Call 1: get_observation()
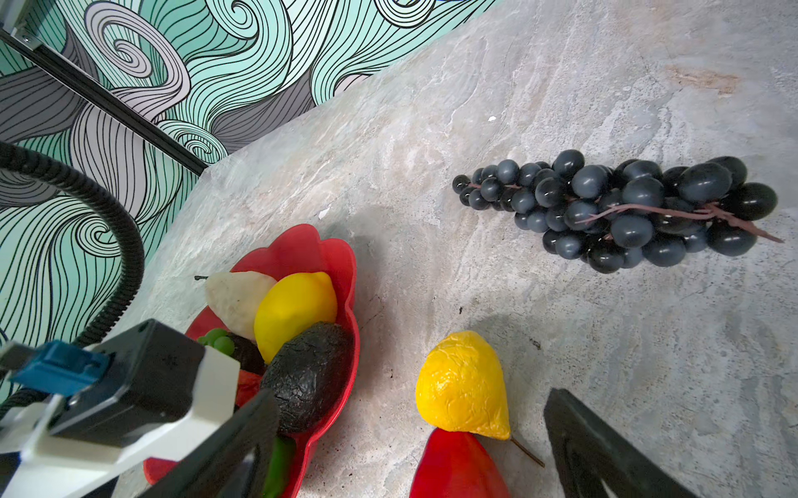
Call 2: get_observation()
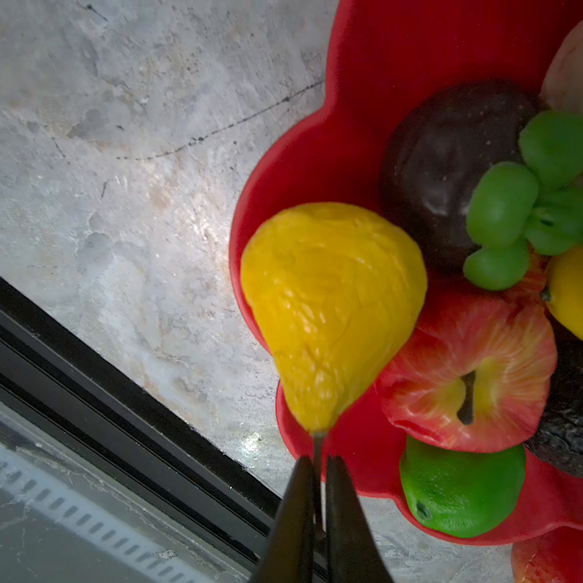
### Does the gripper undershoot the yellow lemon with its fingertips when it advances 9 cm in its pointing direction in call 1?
No

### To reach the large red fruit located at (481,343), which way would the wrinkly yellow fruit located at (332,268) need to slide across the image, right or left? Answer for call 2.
Right

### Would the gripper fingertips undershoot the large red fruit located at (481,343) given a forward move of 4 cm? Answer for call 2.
No

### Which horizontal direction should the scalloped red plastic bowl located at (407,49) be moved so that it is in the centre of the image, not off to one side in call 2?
Left

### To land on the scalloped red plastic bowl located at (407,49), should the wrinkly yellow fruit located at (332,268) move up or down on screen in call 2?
Up

